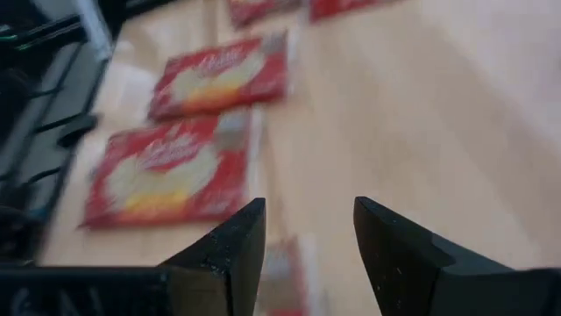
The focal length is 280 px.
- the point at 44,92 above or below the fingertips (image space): above
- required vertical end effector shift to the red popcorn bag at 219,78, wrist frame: 1.2 in up
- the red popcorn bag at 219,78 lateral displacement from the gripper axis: 3.1 in left
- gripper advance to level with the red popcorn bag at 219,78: 8.8 in
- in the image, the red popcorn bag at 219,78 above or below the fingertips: above
